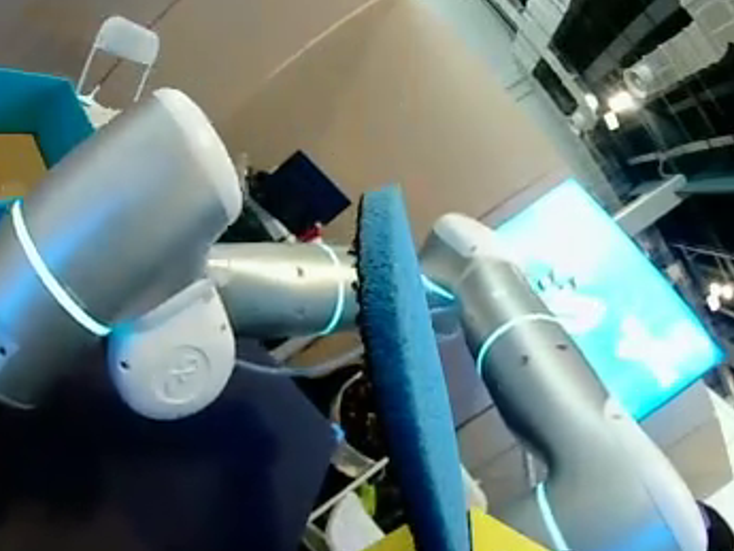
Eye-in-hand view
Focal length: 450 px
is the spot at pixel column 294, row 230 nearer to camera compared to the spot at pixel column 224, row 466
Format: JSON
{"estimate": false}
Who's farther from the camera here, the spot at pixel column 362, row 3 or the spot at pixel column 560, row 290? Format: JSON
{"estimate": "spot at pixel column 362, row 3"}
Which has the larger depth value, the spot at pixel column 296, row 56 or the spot at pixel column 271, row 360? Format: JSON
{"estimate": "spot at pixel column 296, row 56"}
Tell me how far it is between the spot at pixel column 560, row 290 and the spot at pixel column 362, row 3. Report lengths in centimetres. Format: JSON
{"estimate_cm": 199}
Tell me the distance from the viewpoint to the spot at pixel column 175, row 54. Report lengths in centimetres. Format: JSON
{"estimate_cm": 216}
How much distance lies between the spot at pixel column 271, row 360 and the spot at pixel column 224, row 466, point to point, in centimetres? Format: JSON
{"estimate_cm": 37}
